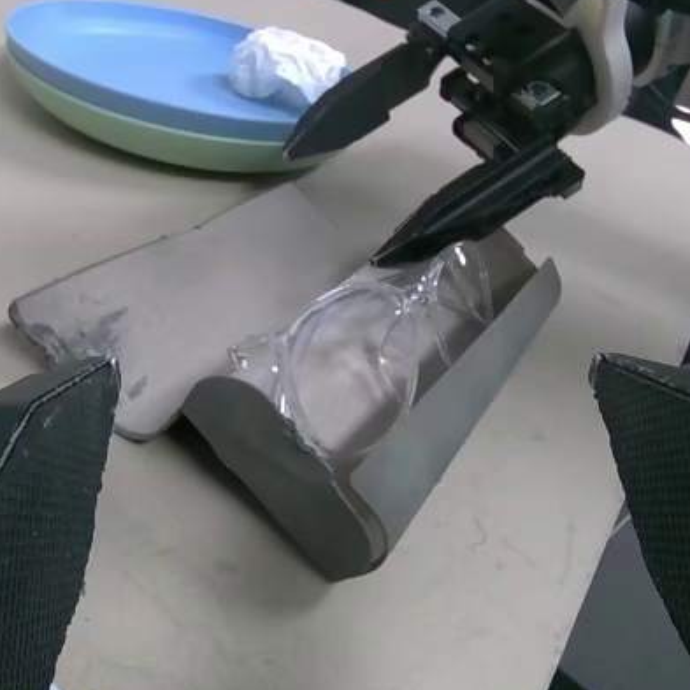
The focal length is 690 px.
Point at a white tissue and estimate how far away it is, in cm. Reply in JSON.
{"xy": [283, 64], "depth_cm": 32.1}
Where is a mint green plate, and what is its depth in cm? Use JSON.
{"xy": [139, 137], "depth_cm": 28.0}
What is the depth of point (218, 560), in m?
0.148
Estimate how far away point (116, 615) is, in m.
0.132
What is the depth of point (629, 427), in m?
0.091
